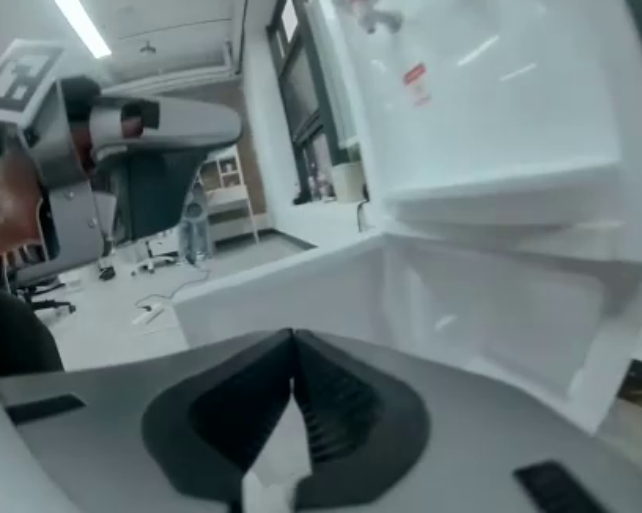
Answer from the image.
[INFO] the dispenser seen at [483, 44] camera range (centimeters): 12.9
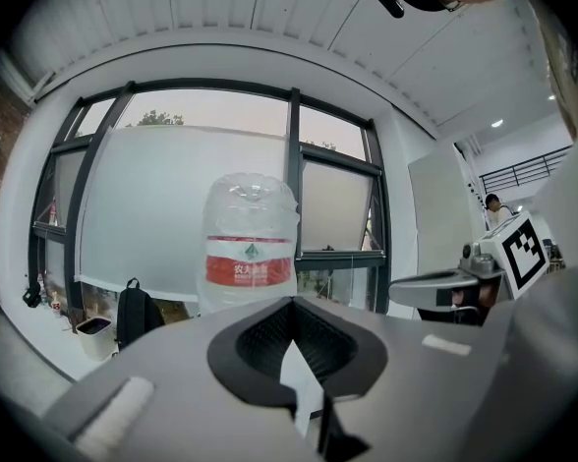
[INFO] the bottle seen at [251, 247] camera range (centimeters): 28.9
